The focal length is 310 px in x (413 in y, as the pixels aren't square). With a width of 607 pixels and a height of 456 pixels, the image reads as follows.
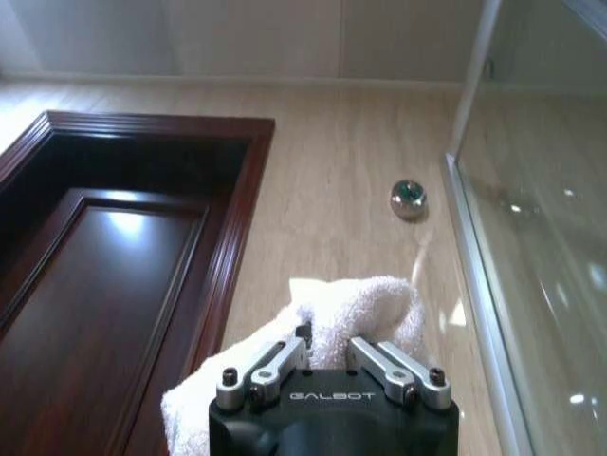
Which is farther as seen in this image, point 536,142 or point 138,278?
point 138,278

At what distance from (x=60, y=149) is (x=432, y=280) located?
4.009ft

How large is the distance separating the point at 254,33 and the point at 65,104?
761 millimetres

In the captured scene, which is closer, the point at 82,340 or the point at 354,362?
the point at 354,362

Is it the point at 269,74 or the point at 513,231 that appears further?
the point at 269,74

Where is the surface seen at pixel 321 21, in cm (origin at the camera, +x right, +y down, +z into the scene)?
(5.3, -52.3, 103.5)

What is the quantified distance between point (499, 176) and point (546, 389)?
32.3 centimetres

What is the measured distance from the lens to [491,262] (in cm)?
63.9

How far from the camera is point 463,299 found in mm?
647

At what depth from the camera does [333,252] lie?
28.83 inches

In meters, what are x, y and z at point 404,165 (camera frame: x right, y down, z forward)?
(0.284, -0.138, 0.891)

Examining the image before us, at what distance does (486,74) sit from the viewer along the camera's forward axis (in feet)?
2.296

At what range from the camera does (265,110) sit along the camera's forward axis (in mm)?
1079

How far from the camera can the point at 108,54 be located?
1204mm

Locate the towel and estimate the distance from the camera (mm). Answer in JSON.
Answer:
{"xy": [341, 310], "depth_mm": 178}

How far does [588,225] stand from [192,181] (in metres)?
1.007

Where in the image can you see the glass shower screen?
[531, 237]

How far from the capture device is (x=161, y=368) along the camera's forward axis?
2.285 ft

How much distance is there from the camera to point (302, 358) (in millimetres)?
159
